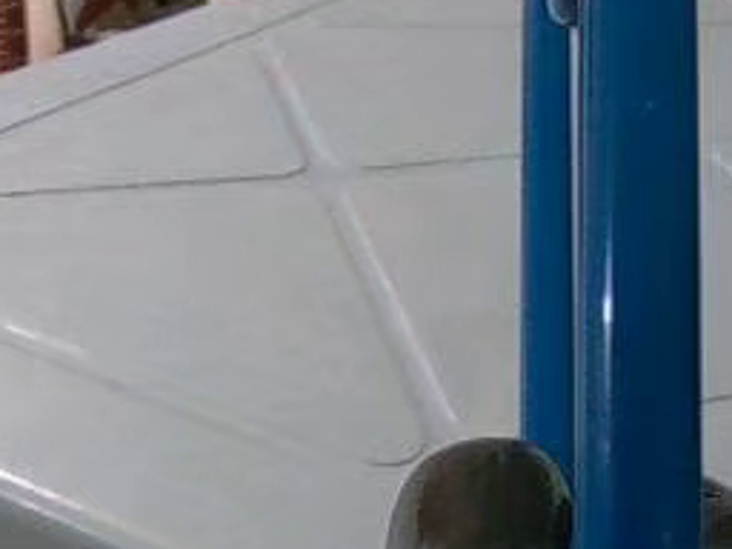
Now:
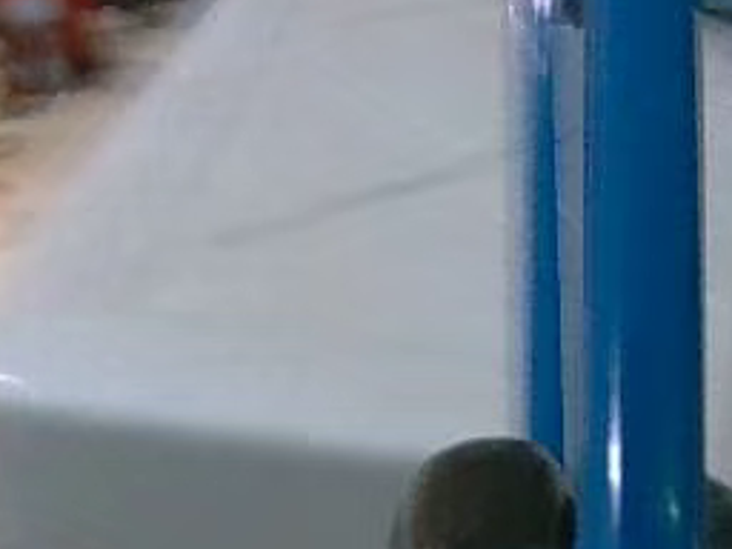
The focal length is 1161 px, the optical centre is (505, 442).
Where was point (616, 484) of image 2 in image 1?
moved
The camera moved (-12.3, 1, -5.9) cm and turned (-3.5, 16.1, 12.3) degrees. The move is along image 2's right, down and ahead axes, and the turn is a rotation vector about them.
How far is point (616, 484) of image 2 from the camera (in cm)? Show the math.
Same point in image 1: it moved, so can't triangulate
Depth by eye ≈ 6.4 cm
